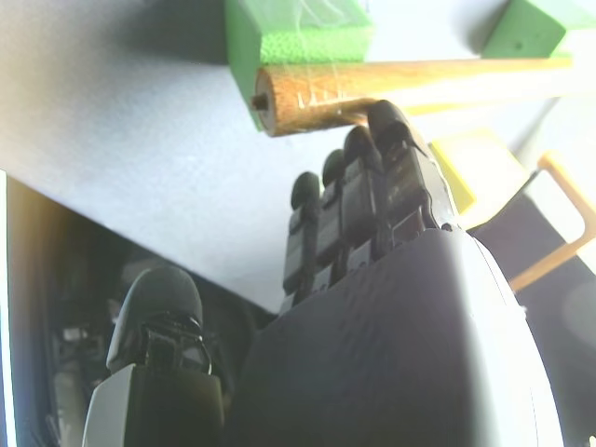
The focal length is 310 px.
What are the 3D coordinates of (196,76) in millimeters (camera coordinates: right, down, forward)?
(-79, -105, 199)

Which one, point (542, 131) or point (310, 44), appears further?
point (542, 131)

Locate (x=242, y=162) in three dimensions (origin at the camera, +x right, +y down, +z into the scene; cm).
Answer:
(-7.1, -7.0, 28.4)

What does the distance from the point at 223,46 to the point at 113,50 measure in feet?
0.202

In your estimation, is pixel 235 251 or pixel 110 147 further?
pixel 235 251

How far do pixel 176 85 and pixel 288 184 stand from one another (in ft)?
0.536

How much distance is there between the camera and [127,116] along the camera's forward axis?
201 mm

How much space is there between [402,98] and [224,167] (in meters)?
0.176

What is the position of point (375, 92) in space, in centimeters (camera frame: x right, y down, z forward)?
(2.8, -7.1, 15.1)

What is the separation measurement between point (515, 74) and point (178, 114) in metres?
0.230

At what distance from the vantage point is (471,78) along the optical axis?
0.596 ft

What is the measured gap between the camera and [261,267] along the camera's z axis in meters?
0.513

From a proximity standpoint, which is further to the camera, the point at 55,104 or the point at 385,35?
the point at 385,35

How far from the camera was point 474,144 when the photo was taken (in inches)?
16.02

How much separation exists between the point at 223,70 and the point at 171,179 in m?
0.107

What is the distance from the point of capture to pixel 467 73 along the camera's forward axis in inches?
7.10

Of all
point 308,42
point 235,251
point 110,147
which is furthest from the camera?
point 235,251

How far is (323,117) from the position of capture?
0.144 meters

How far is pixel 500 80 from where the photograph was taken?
0.194 metres

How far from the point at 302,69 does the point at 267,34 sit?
19 millimetres

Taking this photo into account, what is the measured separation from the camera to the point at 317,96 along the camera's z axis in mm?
137

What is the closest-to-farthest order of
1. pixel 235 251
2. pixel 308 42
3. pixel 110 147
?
pixel 308 42
pixel 110 147
pixel 235 251

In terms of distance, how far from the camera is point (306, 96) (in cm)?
13.5
